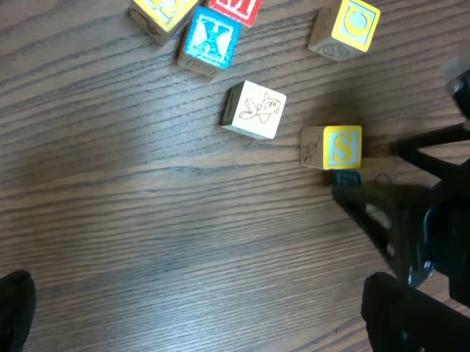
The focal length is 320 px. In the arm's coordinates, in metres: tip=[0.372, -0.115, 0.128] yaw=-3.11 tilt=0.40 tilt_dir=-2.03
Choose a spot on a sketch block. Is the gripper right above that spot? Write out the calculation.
Sketch block: pixel (256, 104)
Going straight down, the gripper lands at: (156, 203)
Gap right in the picture ≈ 0.061 m
Gap up in the picture ≈ 0.069 m
Picture right, in the arm's axes = (cos(yaw), sin(yaw)) = (cos(-3.11), sin(-3.11)) = (-1.000, -0.032)
Picture up, in the arm's axes = (-sin(yaw), cos(yaw)) = (0.032, -1.000)
Move = gap right * picture right + gap up * picture up = 0.061 * (-1.000, -0.032) + 0.069 * (0.032, -1.000) = (-0.059, -0.071) m
New position = tip + move = (0.372, -0.115) + (-0.059, -0.071) = (0.313, -0.186) m
Distance to move = sqrt((-0.059)^2 + (-0.071)^2) = 0.092 m
Lined up (within 0.02 m)? 0.092 >= 0.02, so no
